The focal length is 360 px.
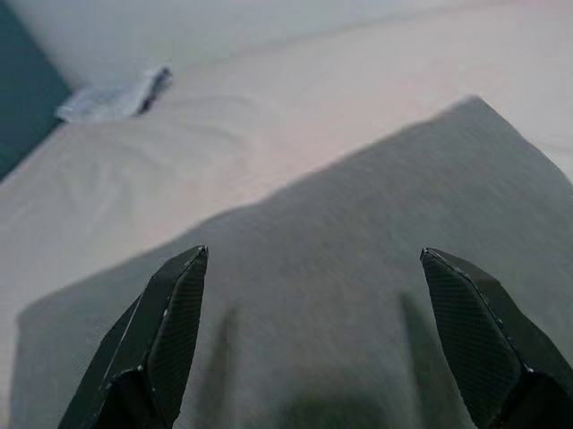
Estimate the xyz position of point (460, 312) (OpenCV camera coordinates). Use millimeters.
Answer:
(43, 25, 89)

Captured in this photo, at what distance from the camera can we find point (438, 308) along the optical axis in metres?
0.104

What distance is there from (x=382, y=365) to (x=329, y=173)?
0.362ft

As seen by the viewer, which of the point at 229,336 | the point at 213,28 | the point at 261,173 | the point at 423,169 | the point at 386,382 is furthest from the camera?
the point at 213,28

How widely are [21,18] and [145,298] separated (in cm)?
107.6

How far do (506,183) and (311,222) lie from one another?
9.2 centimetres

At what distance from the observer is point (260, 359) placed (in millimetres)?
142

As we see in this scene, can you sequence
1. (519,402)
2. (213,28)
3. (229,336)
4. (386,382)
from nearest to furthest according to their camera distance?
(519,402)
(386,382)
(229,336)
(213,28)

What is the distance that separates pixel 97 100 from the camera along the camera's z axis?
0.895 metres

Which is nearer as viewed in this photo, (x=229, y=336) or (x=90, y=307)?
(x=229, y=336)

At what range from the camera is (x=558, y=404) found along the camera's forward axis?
6.5cm

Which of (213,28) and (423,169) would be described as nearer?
(423,169)

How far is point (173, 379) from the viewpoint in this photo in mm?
79

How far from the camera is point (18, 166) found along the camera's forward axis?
0.824 metres

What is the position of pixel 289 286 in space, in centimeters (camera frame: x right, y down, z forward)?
(0.1, 3.3, 15.9)

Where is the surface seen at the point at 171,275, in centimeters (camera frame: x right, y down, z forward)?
(-2.8, 1.6, 9.0)

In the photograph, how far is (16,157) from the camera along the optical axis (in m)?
0.827

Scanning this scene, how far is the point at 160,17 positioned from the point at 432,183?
852mm

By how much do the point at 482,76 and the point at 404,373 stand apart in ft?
1.489

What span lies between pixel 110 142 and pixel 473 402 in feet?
2.713

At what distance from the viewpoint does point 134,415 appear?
69 mm

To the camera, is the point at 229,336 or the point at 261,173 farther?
the point at 261,173

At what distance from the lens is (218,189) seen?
0.456 m
